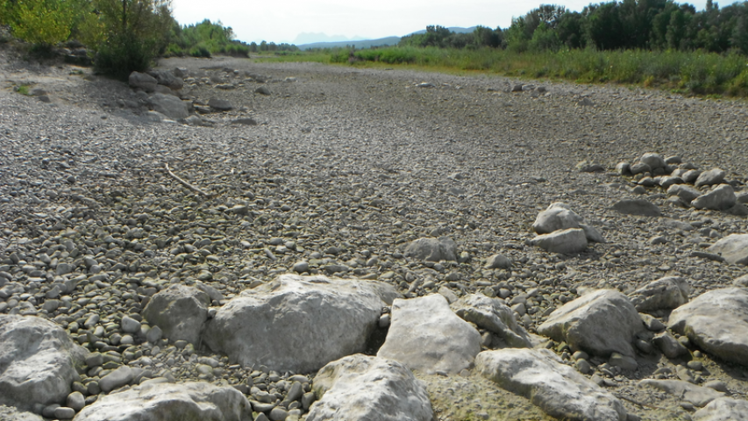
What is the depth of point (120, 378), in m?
2.377
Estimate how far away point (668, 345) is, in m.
2.865
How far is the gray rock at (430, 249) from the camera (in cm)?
413.7
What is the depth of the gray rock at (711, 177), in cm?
609.0
